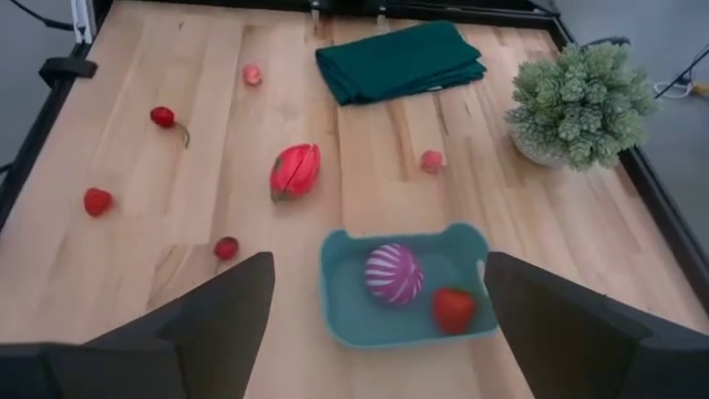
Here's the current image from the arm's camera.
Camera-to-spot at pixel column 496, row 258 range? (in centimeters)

Approximately 10.1 cm.

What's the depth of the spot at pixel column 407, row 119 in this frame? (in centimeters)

Its depth is about 48.0 cm.

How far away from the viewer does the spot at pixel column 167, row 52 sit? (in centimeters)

Roughly 49.8 cm from the viewpoint.

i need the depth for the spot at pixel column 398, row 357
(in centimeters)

About 32.4 cm from the camera.

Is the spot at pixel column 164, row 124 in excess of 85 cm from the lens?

No.

